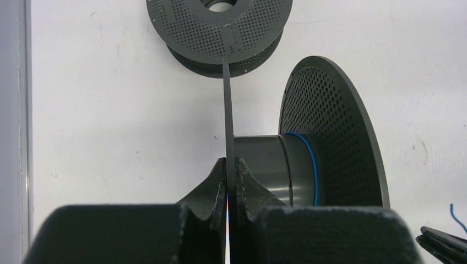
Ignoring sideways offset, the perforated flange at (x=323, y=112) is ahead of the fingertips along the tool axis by 2.7cm.
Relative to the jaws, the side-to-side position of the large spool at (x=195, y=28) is 5.5cm to the left.
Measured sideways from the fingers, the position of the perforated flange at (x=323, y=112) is 5.6cm to the right.
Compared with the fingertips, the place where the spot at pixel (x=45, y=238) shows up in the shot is lower.
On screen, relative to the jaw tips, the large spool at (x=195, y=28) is higher.
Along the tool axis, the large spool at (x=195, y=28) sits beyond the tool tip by 22.8cm.
